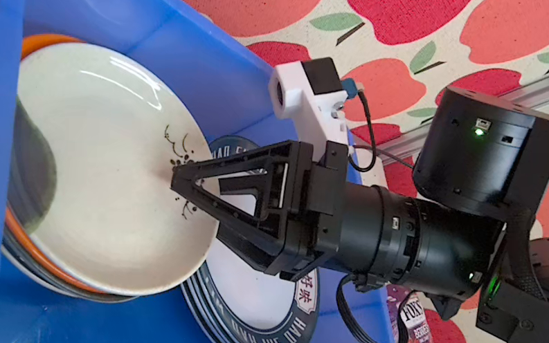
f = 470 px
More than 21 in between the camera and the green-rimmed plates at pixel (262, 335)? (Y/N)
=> N
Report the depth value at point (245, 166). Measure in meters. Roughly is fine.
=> Depth: 0.30 m.
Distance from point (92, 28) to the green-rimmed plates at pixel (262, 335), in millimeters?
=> About 246 mm, straight-line.
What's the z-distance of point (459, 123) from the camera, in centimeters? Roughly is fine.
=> The camera is 28 cm from point (459, 123).
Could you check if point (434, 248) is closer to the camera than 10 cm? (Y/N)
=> N
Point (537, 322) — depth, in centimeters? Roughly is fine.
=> Somewhere near 26 cm.
